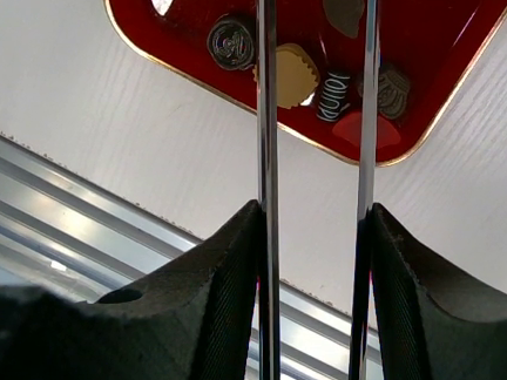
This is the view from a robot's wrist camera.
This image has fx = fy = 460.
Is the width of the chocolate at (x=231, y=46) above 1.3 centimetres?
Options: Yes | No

Yes

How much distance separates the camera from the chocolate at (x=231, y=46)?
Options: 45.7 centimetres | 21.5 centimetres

21.5 centimetres

